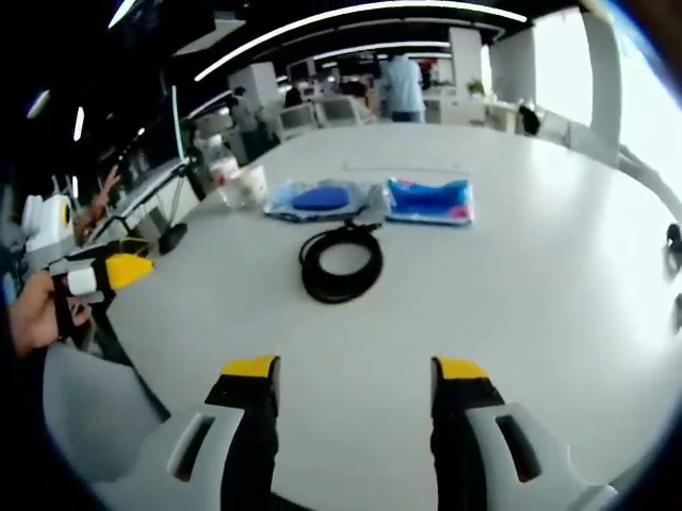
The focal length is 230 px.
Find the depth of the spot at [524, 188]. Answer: 35.6 cm
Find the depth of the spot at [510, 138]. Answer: 64.0 cm
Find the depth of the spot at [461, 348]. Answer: 17.6 cm
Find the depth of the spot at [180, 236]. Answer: 41.8 cm
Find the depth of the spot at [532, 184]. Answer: 36.5 cm
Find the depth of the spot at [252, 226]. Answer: 39.2 cm
